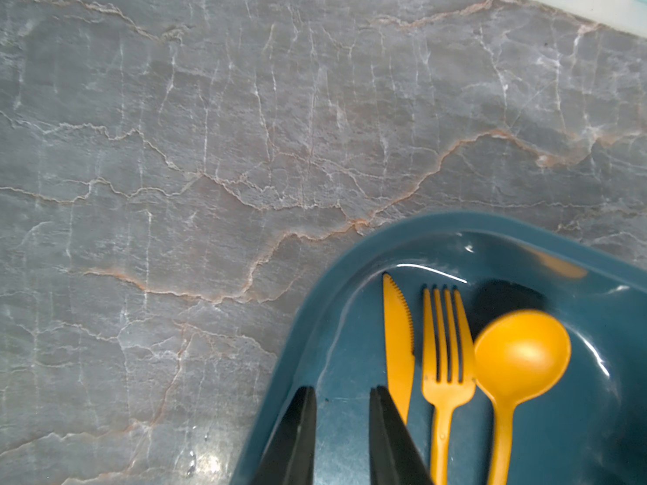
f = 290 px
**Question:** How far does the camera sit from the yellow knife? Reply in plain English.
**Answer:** The distance from the camera to the yellow knife is 5.3 in.

